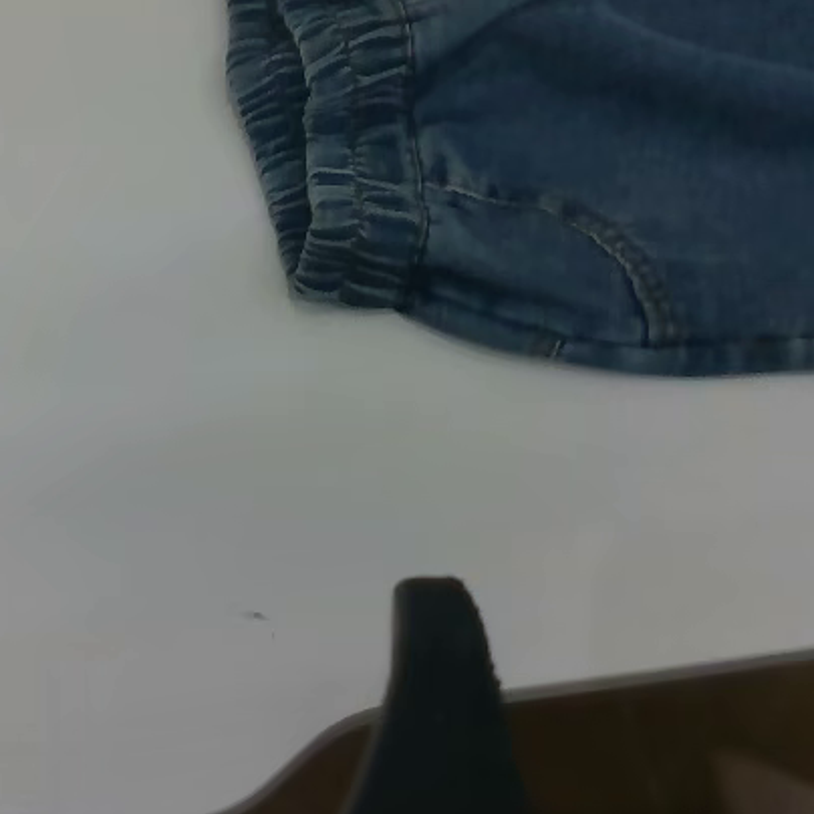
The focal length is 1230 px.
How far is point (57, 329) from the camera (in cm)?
44.0
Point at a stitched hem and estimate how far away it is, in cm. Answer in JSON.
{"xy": [319, 53], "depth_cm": 46.8}
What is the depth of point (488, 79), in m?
0.462
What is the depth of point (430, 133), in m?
0.452
